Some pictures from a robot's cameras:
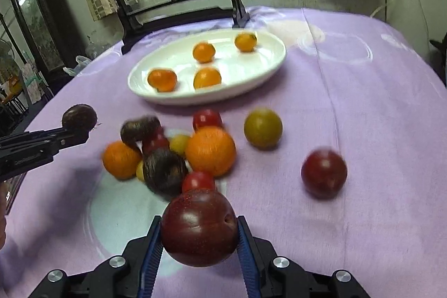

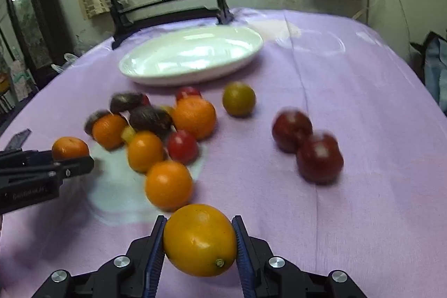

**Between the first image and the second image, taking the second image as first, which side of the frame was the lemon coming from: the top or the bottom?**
the bottom

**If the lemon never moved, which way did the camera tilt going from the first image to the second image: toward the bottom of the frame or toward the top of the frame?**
toward the top of the frame

